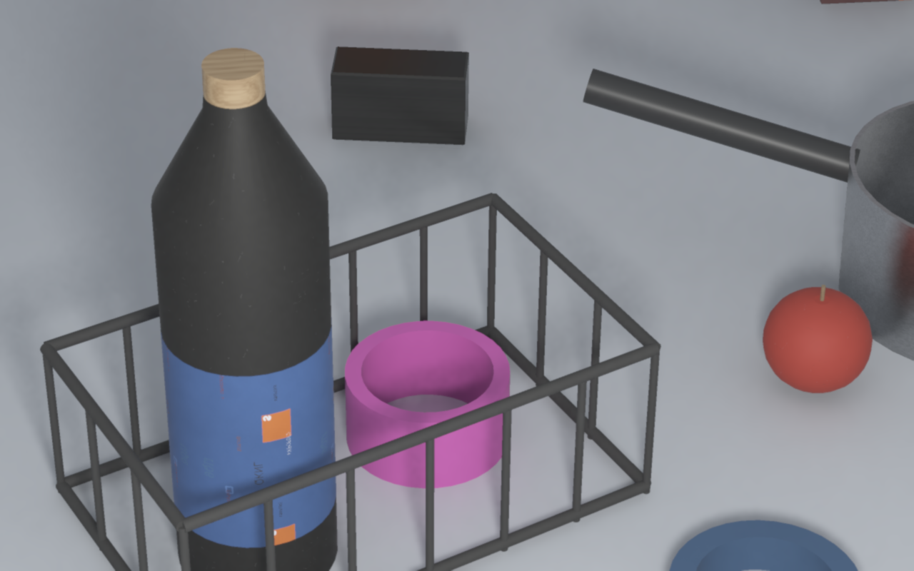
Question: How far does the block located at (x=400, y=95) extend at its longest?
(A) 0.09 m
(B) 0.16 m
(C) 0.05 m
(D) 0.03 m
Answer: A

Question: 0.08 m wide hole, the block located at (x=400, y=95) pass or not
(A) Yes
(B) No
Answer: A

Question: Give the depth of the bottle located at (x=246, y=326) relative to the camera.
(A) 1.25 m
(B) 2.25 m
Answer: A

